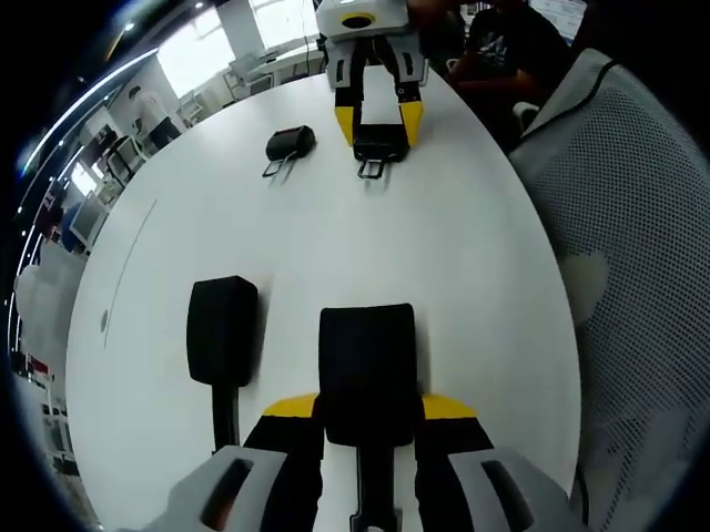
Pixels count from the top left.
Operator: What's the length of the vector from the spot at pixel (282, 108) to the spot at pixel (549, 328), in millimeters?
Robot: around 496 mm
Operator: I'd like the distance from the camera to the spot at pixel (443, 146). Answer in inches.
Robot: around 8.2 in
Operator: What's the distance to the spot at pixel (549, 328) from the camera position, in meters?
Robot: around 0.122 m
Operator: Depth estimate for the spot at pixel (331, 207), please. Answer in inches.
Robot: around 7.4 in
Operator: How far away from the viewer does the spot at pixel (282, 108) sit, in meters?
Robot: around 0.327 m
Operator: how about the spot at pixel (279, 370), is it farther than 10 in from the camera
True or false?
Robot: false
